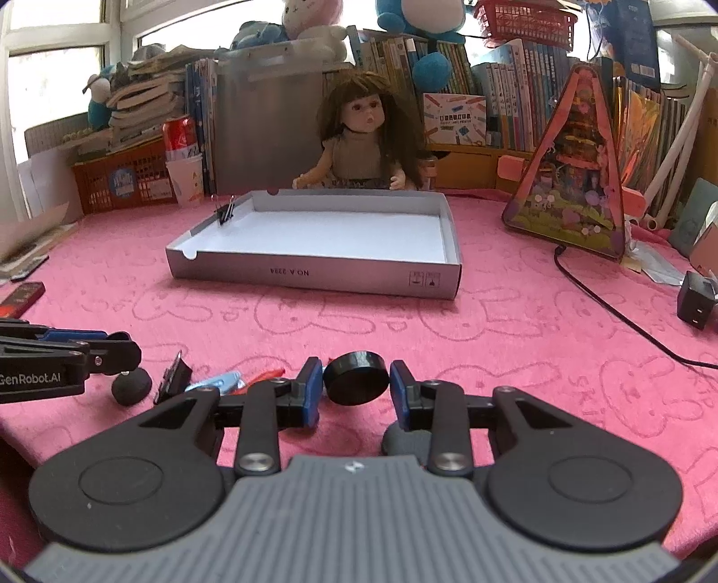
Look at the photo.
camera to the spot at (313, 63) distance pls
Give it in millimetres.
Around 528 millimetres
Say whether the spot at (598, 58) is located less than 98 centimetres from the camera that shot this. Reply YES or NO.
YES
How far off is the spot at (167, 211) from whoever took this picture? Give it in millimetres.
Around 583 millimetres
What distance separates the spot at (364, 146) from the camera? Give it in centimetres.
Around 50.6 centimetres
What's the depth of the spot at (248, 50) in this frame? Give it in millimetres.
Around 522 millimetres
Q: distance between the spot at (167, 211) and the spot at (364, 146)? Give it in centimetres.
Around 40.5 centimetres
